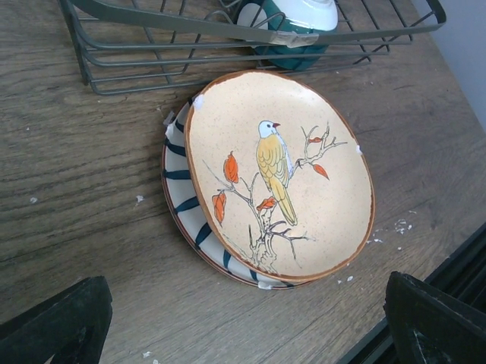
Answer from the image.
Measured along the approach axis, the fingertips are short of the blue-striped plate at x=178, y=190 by 131 millimeters.
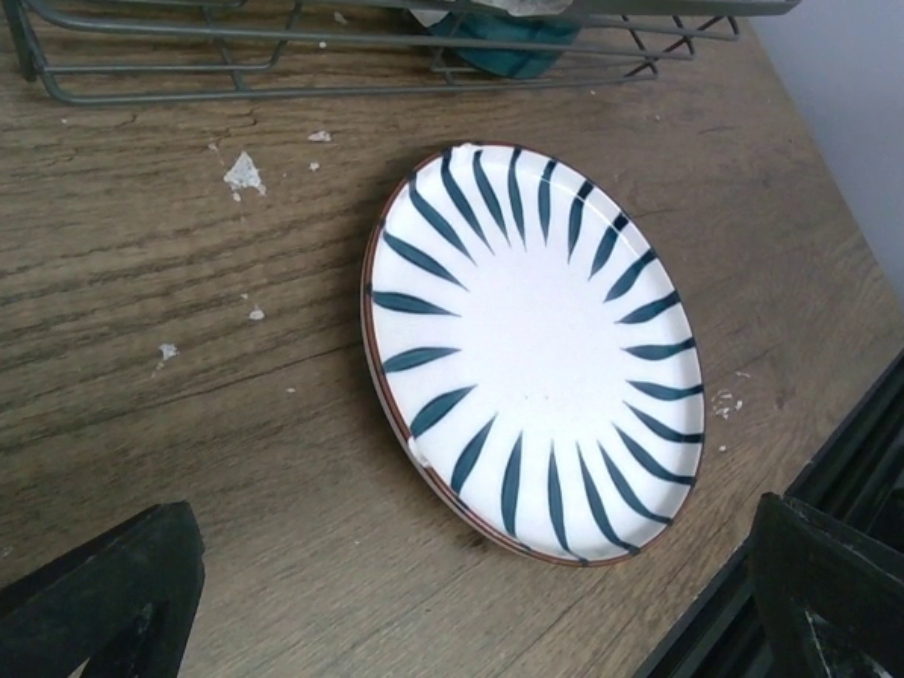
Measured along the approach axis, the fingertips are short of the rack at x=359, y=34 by 255 millimeters.
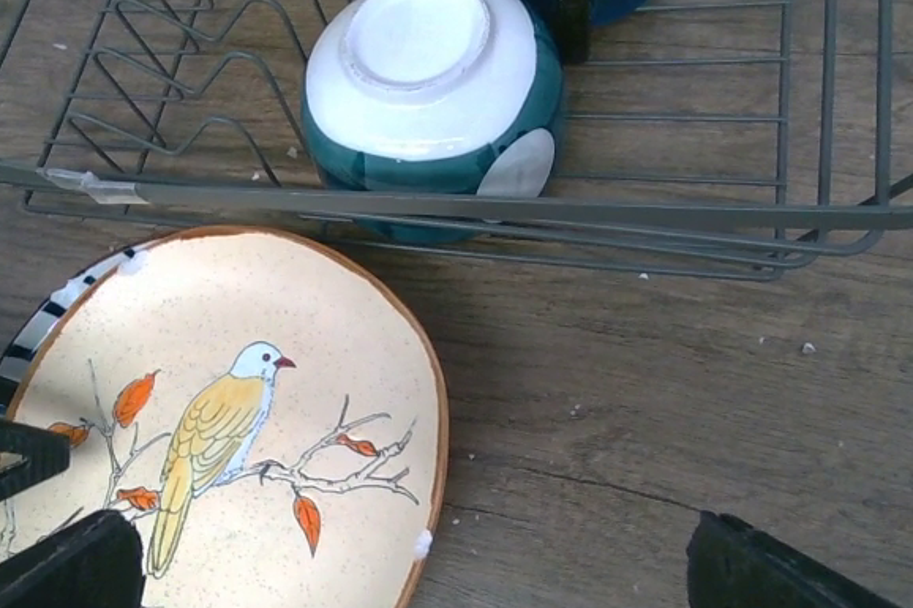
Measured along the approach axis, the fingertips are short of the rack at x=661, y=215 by 88 millimeters.
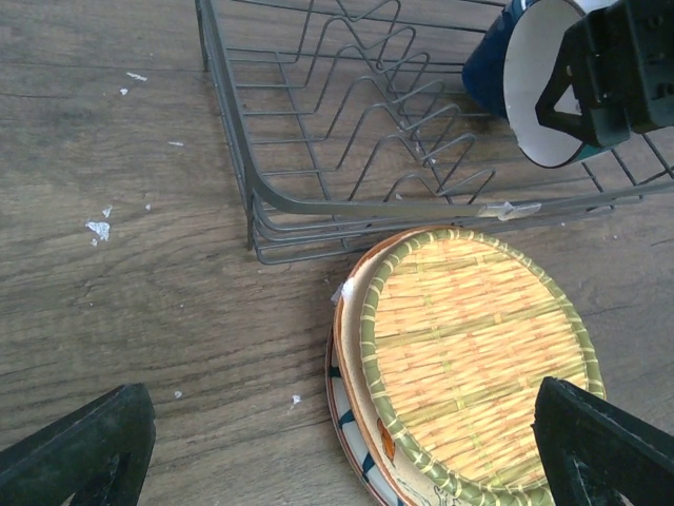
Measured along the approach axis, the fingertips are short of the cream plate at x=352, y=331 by 132 millimeters.
